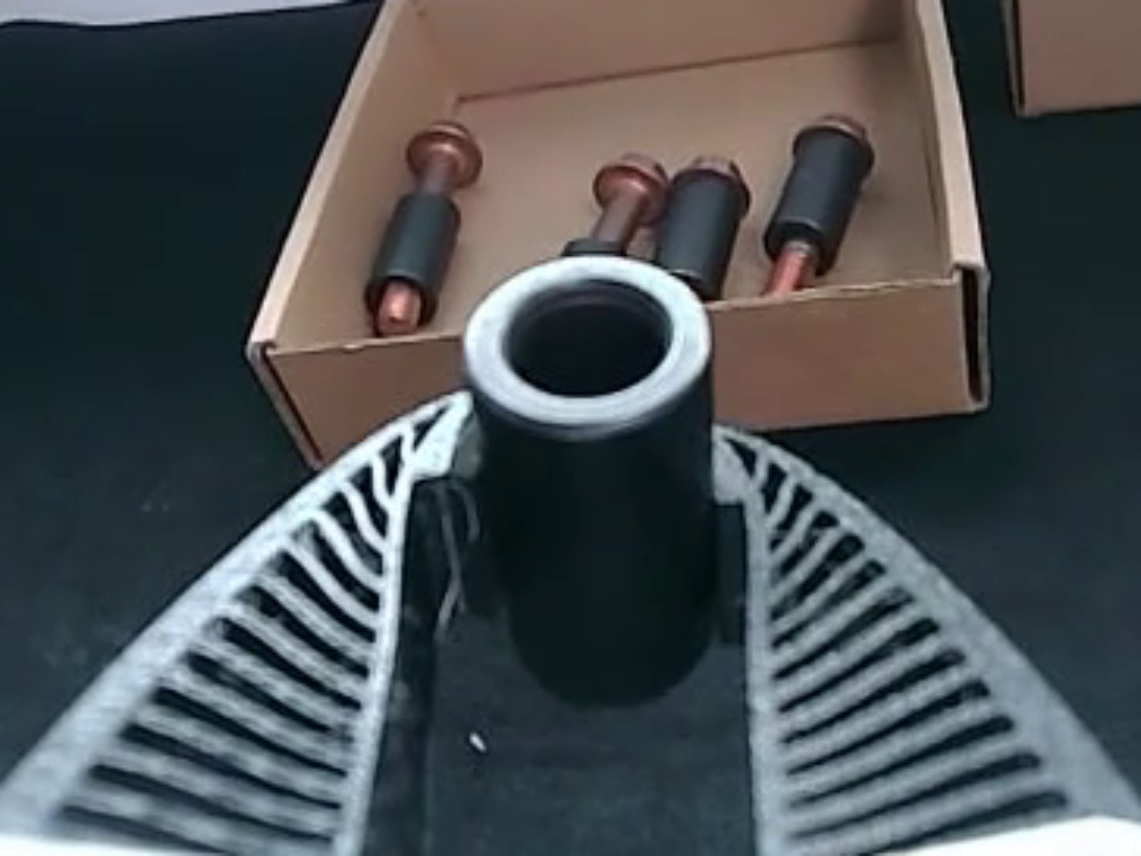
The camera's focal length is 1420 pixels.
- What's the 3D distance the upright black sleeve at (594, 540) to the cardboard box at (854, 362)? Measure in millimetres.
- Around 183 millimetres.
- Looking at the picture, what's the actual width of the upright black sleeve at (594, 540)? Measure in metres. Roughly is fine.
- Around 0.02 metres.
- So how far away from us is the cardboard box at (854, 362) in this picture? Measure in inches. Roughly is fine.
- Around 12 inches.
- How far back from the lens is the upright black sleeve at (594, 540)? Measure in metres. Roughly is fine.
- Around 0.12 metres.
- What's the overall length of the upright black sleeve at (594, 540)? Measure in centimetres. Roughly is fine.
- Around 4 centimetres.
